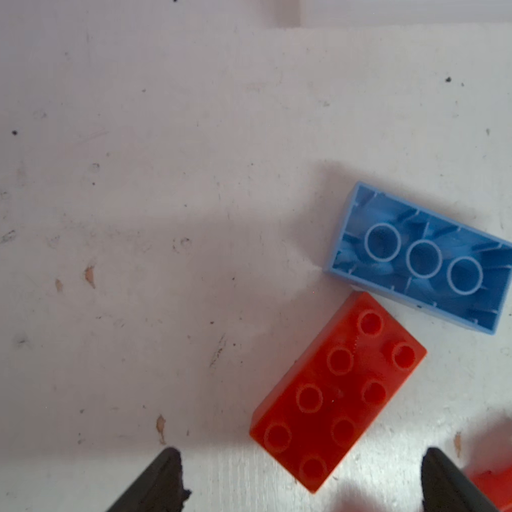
- the blue brick at (410, 255) depth along approach from the jaw tips: 5.4 cm.
- the red lego at (316, 412) forward separation from the jaw tips along the gripper's pointing direction: 2.7 cm.
- the blue brick at (410, 255) lateral offset from jaws: Right 4.2 cm.
- L/R offset from the jaws to the red lego at (316, 412): Right 0.7 cm.
- the blue brick at (410, 255) height off gripper centerline, wrist view: Up 3.8 cm.
